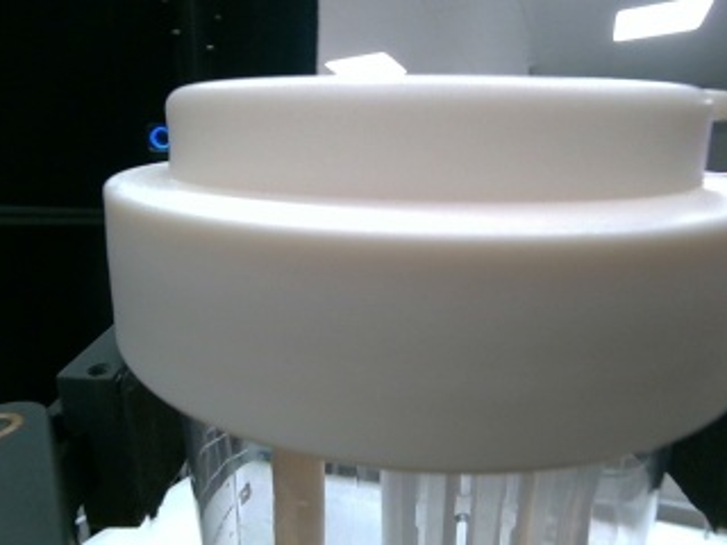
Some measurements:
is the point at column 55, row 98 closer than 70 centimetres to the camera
no
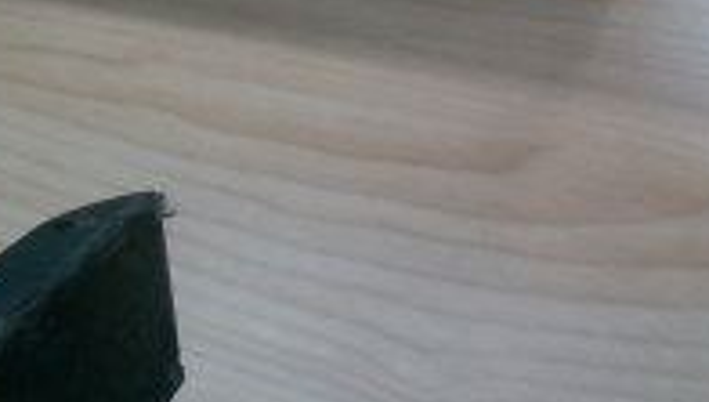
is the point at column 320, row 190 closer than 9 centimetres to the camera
no
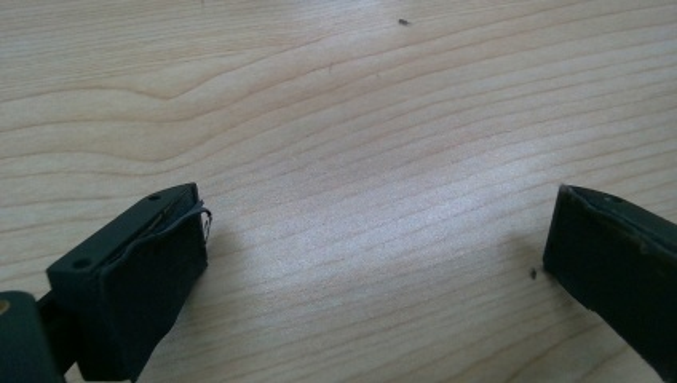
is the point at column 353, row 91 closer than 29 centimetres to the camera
yes
